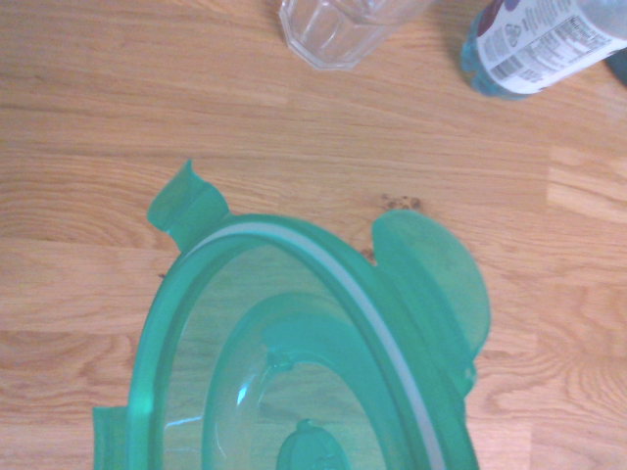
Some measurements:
Work out how far the point at [480, 379] is from the camera's viewpoint. [inches] Answer: 16.1 in
Looking at this photo, what's the depth of the point at [446, 224]? [inches] Answer: 16.1 in
How far does the camera sit from the point at [543, 454]? [inches] Answer: 16.5 in
Okay, the point at [111, 212] versus the point at [458, 34]: which one's closer to the camera? Answer: the point at [111, 212]
depth of the point at [74, 84]
[inches] Answer: 13.8 in
Please tell me the depth of the point at [15, 173] as seen from the camera. [inches] Answer: 13.3 in
What's the length of the vector from the point at [458, 34] to the point at [15, 173]? [inches] Answer: 11.8 in
